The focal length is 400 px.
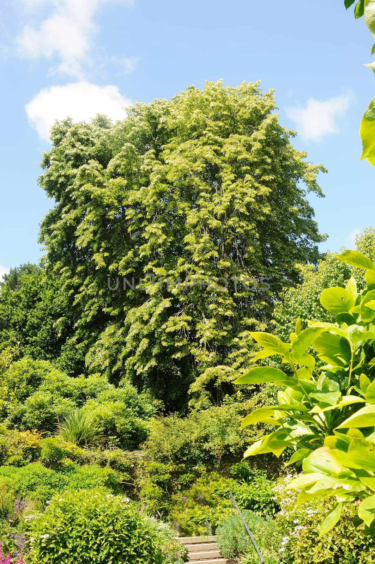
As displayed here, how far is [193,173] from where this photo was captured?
14250mm

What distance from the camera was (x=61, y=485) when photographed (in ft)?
25.0

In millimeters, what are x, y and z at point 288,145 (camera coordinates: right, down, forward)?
(3854, -5222, 15469)

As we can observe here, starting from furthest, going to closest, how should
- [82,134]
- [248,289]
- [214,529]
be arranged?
[82,134] → [248,289] → [214,529]

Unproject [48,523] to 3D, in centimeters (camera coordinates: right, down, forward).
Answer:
(-190, 330, 552)

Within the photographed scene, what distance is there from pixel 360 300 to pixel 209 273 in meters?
11.6

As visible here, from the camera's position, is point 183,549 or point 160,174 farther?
point 160,174

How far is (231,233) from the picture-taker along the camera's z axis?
14047 mm

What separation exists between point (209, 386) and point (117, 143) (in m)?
10.2

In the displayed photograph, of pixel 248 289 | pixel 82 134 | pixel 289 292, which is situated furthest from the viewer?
pixel 82 134

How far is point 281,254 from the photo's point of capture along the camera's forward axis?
1445 centimetres

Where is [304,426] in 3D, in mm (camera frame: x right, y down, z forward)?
(249, 309, 865)

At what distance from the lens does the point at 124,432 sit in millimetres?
10766

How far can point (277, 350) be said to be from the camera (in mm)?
814

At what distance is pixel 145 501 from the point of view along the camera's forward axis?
899 cm

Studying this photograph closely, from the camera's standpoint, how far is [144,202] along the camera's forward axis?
546 inches

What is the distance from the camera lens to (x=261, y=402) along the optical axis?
1130 centimetres

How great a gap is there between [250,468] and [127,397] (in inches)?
159

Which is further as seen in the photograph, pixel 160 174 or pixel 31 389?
pixel 160 174

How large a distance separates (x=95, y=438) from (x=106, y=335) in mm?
4890

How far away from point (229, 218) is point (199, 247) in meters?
2.07

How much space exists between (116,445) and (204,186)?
329 inches

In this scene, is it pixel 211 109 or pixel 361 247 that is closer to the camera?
pixel 361 247
